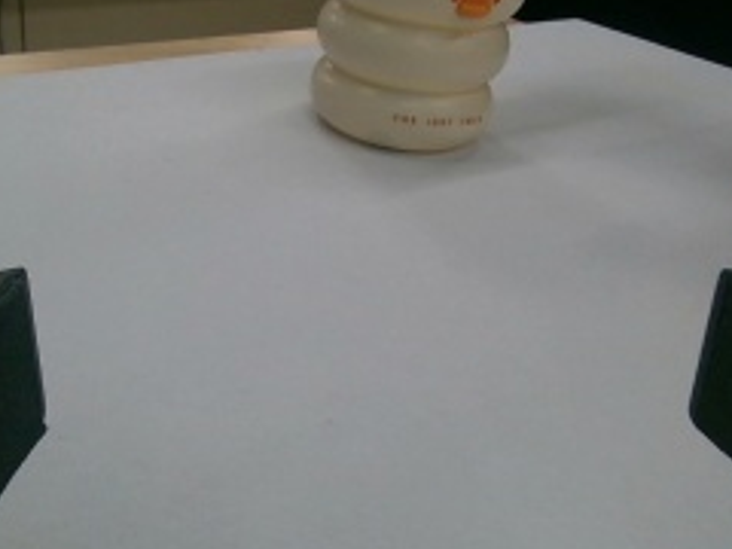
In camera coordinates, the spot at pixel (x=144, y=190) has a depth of 287 mm.
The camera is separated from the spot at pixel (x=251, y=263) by 253 mm.
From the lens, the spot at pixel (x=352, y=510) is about 169 mm away.
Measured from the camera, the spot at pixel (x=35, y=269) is 227 mm away.
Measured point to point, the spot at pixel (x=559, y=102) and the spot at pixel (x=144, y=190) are 312 mm apart.
